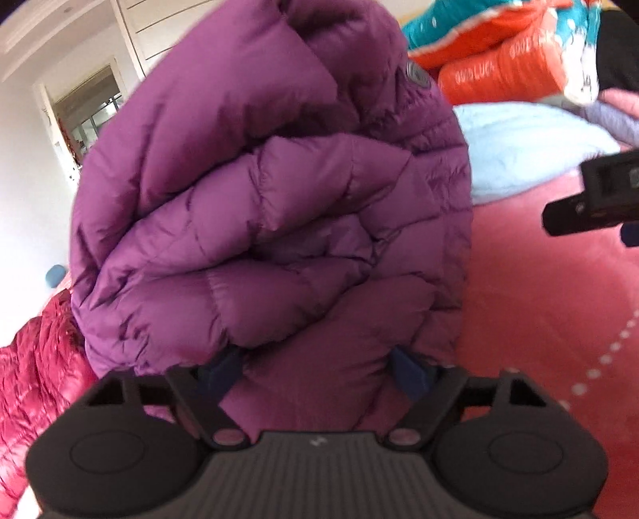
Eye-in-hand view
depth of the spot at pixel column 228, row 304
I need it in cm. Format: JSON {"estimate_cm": 14.5}
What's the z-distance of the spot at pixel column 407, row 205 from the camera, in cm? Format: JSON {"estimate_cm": 18.1}
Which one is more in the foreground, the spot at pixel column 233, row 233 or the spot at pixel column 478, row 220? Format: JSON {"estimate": "spot at pixel column 233, row 233"}
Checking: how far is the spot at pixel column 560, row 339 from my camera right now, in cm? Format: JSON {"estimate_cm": 15.9}
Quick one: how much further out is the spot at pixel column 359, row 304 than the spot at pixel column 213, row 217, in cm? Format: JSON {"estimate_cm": 3.8}
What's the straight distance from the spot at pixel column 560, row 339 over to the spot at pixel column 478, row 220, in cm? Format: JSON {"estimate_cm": 18.1}
